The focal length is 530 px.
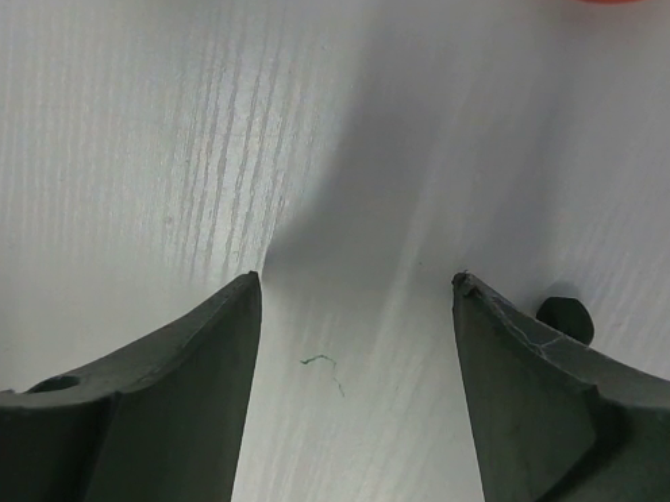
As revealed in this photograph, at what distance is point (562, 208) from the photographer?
13.8 cm

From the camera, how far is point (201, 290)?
16.4 centimetres

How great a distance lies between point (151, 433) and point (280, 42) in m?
0.100

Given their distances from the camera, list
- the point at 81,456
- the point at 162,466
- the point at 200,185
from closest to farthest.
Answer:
the point at 81,456
the point at 162,466
the point at 200,185

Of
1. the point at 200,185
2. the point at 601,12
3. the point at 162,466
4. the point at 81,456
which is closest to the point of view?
the point at 81,456

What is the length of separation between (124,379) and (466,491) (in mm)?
137

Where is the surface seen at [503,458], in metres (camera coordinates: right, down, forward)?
(0.032, 0.039, 0.099)

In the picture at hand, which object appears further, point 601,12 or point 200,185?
point 200,185

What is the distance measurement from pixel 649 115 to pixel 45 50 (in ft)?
0.528

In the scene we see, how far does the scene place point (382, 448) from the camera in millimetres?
175

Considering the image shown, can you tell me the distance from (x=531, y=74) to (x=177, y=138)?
96 mm

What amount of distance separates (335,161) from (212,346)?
0.064 meters

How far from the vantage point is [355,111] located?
137 millimetres

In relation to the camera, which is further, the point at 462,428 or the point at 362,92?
the point at 462,428

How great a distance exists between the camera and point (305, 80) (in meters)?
0.137

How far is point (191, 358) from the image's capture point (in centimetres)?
9.0

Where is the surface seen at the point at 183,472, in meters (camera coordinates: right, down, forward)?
(-0.024, 0.035, 0.087)

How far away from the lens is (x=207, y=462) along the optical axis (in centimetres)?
10.0

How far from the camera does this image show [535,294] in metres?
0.148

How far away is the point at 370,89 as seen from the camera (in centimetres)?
13.5

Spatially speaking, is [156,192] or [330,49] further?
[156,192]

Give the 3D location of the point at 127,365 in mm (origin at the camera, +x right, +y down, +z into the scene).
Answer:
(-33, 18, 86)

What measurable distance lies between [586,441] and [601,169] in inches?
3.62
